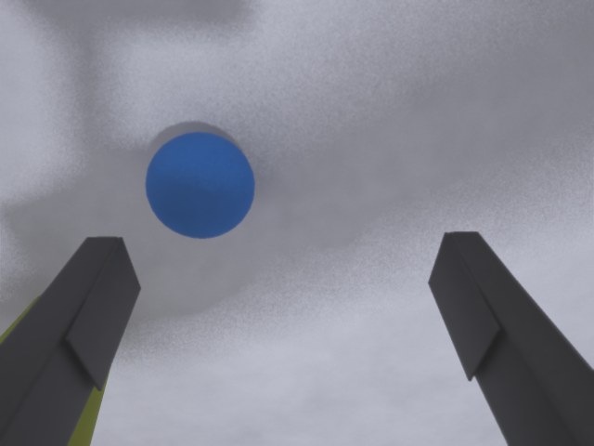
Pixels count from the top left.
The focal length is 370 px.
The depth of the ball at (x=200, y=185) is 12.2 centimeters.
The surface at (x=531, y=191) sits 17.3 centimeters from the camera.
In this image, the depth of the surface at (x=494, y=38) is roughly 13.4 centimeters.
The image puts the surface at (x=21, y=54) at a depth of 13.0 centimeters.
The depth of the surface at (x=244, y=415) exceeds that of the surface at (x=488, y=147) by 12.0 centimeters.
